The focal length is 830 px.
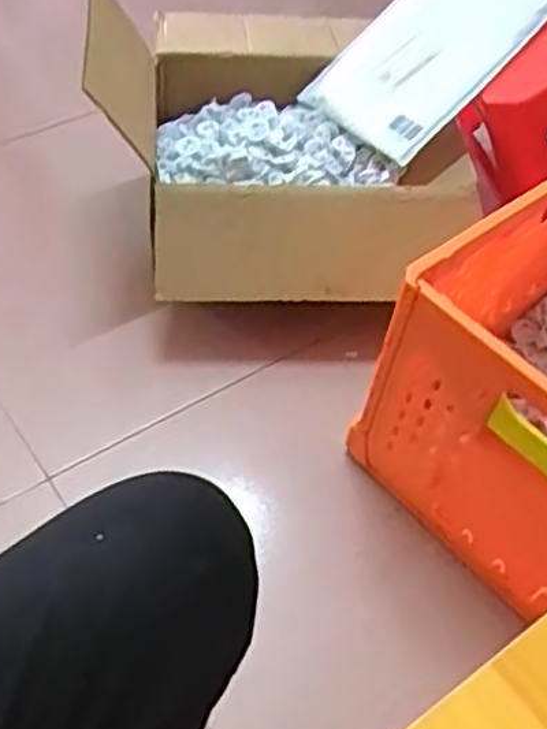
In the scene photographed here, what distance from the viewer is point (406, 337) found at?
801 millimetres

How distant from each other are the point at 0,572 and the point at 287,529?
512mm

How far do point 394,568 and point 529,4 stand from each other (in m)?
0.722

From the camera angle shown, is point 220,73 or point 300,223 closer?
point 300,223

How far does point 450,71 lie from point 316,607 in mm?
701

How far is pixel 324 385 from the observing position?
1.043 meters

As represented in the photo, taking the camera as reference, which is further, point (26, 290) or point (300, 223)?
point (26, 290)

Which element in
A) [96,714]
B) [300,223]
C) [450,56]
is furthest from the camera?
[450,56]

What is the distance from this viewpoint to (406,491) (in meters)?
0.939

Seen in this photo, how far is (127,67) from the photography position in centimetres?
107.1

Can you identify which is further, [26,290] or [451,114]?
[26,290]

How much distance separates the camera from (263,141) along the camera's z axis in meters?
1.095

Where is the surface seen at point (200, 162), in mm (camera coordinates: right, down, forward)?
(-96, -264, 1082)

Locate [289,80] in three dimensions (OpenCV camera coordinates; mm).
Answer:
(22, -415, 1217)

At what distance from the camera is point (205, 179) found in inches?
42.33

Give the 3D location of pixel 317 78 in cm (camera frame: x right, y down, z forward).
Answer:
(6.3, -41.3, 120.7)

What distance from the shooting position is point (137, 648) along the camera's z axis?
41.7 centimetres

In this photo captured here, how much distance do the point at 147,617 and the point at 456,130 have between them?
0.844 metres

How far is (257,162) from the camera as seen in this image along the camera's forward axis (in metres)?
1.078

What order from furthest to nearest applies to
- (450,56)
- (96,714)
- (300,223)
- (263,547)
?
(450,56) → (300,223) → (263,547) → (96,714)

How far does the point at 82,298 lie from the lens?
1451 millimetres

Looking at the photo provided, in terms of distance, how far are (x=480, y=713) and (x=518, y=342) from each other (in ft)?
2.666

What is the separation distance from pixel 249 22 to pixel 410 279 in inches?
26.53
